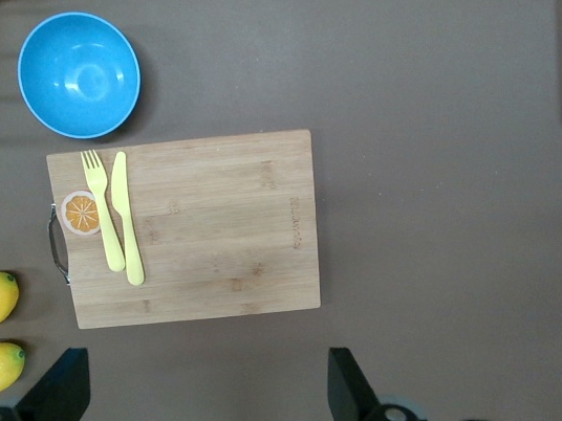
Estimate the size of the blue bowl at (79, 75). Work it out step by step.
Actual size ≈ 13.5 cm
Edge pixels: (79, 13), (79, 137)
Size in pixels = 137 − 13 = 124 px
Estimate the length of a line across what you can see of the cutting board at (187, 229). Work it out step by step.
Actual size ≈ 32.3 cm
Edge pixels: (65, 240), (315, 218)
Size in pixels = √((315 − 65)² + (240 − 218)²) = 251 px
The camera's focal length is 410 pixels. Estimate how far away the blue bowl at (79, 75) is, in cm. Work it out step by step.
Distance = focal length × actual size / size in pixels = 410 × 13.5 / 124 = 44.6 cm
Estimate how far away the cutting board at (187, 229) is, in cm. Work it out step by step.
Distance = focal length × actual size / size in pixels = 410 × 32.3 / 251 = 52.8 cm
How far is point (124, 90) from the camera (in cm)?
48.2
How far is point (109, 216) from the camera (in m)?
0.513
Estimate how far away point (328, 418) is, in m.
0.591
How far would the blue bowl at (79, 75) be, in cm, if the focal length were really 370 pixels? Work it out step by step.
Distance = focal length × actual size / size in pixels = 370 × 13.5 / 124 = 40.3 cm
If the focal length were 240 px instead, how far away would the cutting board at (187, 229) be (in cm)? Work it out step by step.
Distance = focal length × actual size / size in pixels = 240 × 32.3 / 251 = 30.9 cm
